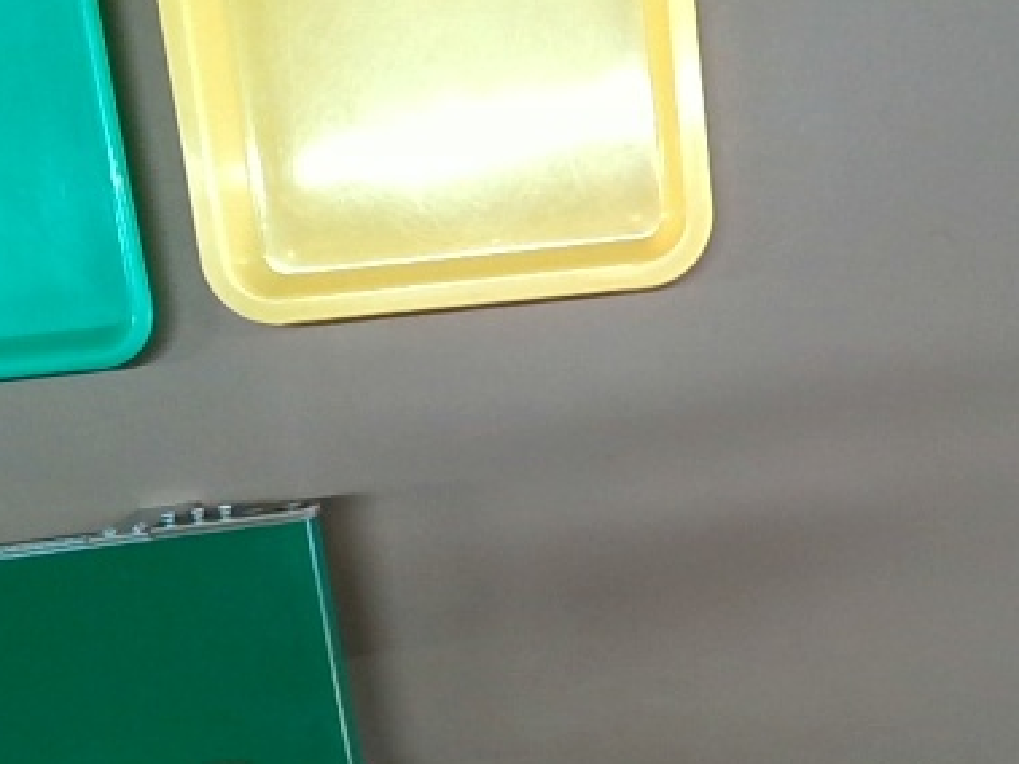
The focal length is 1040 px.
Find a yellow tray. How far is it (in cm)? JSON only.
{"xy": [420, 36], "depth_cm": 54.1}
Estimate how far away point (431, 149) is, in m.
0.551
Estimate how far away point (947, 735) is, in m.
0.611
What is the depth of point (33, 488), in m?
0.578
